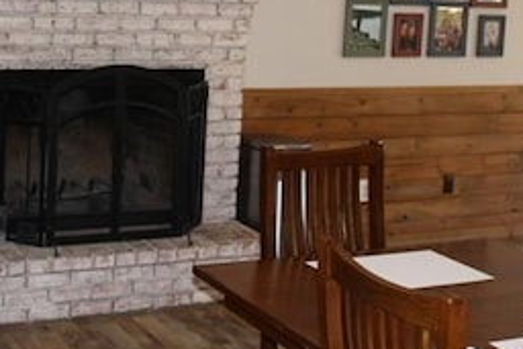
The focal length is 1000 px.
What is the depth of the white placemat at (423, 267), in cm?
257.4
